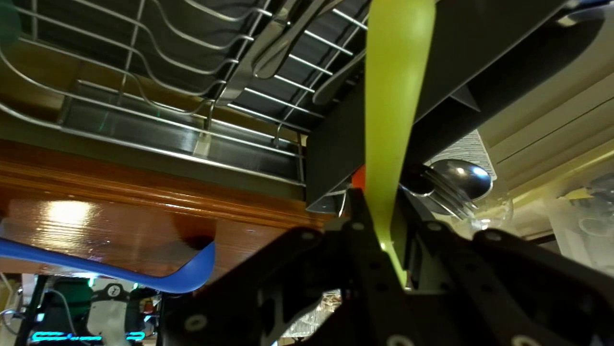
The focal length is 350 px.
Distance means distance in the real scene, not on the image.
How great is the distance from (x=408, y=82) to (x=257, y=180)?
316 millimetres

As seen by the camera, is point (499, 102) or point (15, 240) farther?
point (15, 240)

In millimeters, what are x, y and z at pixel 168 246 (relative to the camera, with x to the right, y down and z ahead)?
(-185, 94, 459)

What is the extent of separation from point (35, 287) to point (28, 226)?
1186 mm

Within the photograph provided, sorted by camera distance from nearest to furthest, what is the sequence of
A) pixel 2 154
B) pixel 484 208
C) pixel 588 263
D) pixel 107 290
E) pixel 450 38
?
pixel 450 38 → pixel 2 154 → pixel 484 208 → pixel 588 263 → pixel 107 290

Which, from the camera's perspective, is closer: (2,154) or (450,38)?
(450,38)

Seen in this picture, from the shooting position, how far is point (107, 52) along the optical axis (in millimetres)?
327

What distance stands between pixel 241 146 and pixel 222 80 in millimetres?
84

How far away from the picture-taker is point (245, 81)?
36.4cm

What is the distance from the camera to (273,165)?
1.407 feet

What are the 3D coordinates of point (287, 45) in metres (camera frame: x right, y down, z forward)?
(-0.021, -0.119, 0.326)

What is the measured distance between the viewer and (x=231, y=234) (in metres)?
0.446

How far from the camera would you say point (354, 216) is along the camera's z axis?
0.140 m

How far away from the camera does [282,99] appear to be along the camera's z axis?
1.319 ft

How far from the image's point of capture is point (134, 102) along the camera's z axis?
14.05 inches

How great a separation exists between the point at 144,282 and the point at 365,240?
1.208 ft

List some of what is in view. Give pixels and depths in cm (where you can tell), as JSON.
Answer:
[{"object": "dark grey caddy", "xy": [335, 139], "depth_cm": 38.3}, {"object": "wire rack", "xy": [158, 76]}, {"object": "utensil", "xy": [395, 96], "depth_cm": 13.4}]

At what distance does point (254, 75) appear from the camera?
0.354m
